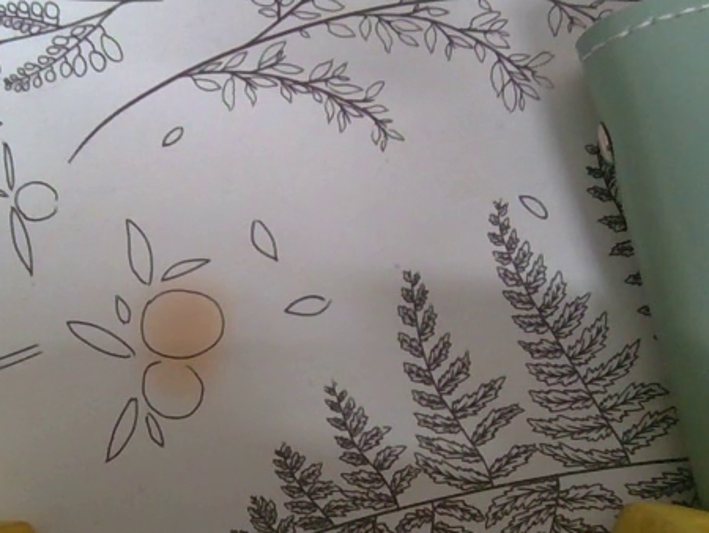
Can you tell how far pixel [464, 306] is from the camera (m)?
0.097 m
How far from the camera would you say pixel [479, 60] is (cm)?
10.3 cm
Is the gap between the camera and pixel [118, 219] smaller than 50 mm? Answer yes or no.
no
